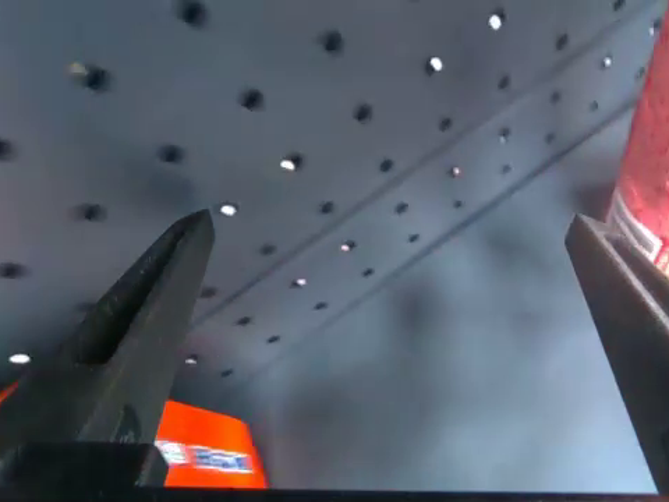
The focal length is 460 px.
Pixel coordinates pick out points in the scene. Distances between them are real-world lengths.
1. Distance, the spot at pixel 218,141 to the spot at pixel 183,55?
Measured point to point, the spot at pixel 218,141 and the spot at pixel 183,55 are 24 millimeters apart.
2. Distance, the spot at pixel 445,250 to the spot at pixel 41,102?
From the spot at pixel 445,250 to the spot at pixel 41,102 it is 161 millimeters.
3. Compare the depth of the spot at pixel 560,356 and the spot at pixel 183,55; which is closer to the camera?
Of the spot at pixel 560,356 and the spot at pixel 183,55, the shallower in depth is the spot at pixel 183,55.
4. What's the depth of the spot at pixel 41,102 in this frame?
Measured from the camera, the spot at pixel 41,102 is 95 millimeters away.
5. Tell me: the spot at pixel 218,141 or the spot at pixel 595,154, which is nearer the camera?
The nearer to the camera, of the spot at pixel 218,141 and the spot at pixel 595,154, is the spot at pixel 218,141.
6. For this image, determine the depth of the spot at pixel 445,250.
The spot at pixel 445,250 appears at a camera distance of 208 millimeters.
7. Find the distance between the spot at pixel 417,460 and the camera.
The distance between the lens and the spot at pixel 417,460 is 178 millimeters.
8. Estimate how far the spot at pixel 417,460 lies from the spot at pixel 560,356 in the physical scene.
The spot at pixel 560,356 and the spot at pixel 417,460 are 71 millimeters apart.
